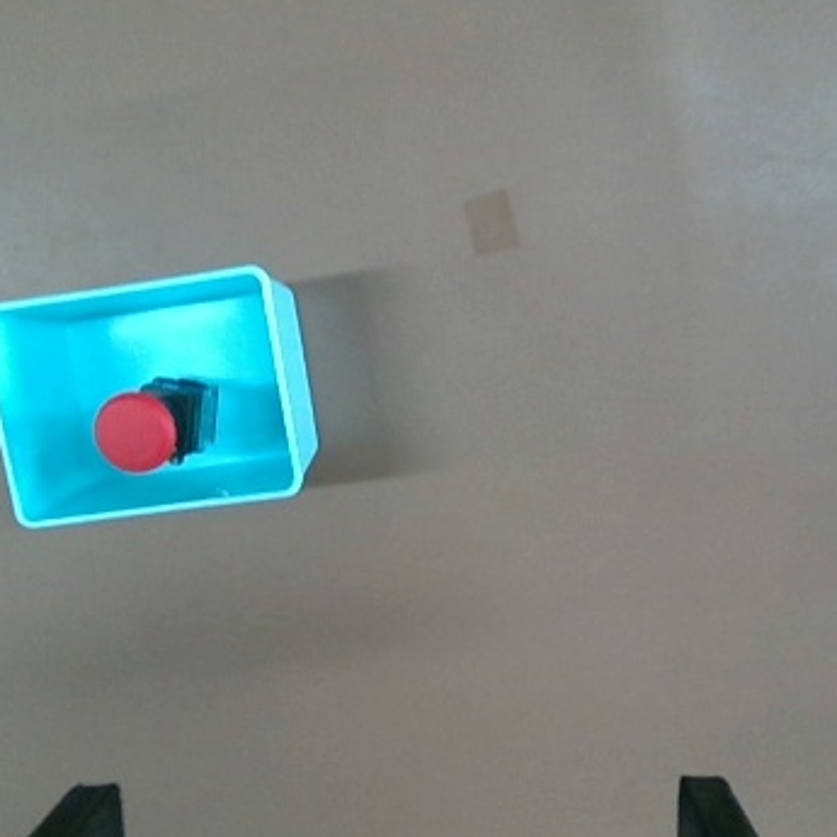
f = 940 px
Prompt: Say the depth of the red button. Answer in centimeters. Tell me briefly.
Response: Approximately 43.5 cm.

Prompt: How broad is the red button? Answer in centimeters. Tell me briefly.
Response: Close to 3.9 cm.

